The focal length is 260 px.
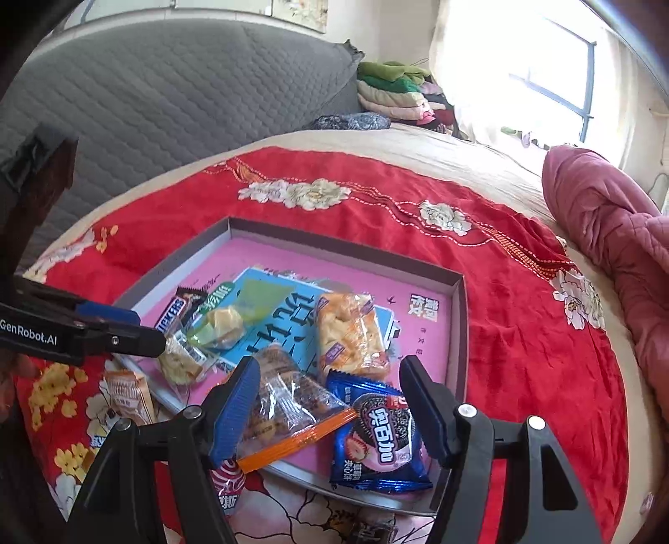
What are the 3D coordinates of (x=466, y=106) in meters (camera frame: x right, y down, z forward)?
(1.278, -1.759, 1.697)

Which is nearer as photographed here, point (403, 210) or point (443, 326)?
point (443, 326)

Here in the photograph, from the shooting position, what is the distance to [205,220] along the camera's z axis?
345 millimetres

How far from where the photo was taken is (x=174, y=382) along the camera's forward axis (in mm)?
150

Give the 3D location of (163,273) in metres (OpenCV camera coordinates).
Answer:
(-0.185, -0.021, 0.238)

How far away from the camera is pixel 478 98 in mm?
1629

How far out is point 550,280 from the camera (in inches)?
11.09

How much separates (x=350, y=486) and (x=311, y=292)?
0.18 metres

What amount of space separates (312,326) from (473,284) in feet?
0.63

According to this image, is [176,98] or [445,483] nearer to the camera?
[445,483]

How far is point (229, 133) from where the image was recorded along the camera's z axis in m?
0.73

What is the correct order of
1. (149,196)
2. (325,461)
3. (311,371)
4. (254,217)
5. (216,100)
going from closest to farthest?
1. (325,461)
2. (311,371)
3. (254,217)
4. (149,196)
5. (216,100)

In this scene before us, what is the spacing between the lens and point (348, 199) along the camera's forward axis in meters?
0.40

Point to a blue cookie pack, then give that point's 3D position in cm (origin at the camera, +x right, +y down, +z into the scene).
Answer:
(376, 440), at (2.6, 8.4, 12.7)

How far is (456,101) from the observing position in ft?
5.56

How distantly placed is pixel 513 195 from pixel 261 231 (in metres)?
0.71

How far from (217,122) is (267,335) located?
0.83 metres

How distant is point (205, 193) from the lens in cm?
43.0
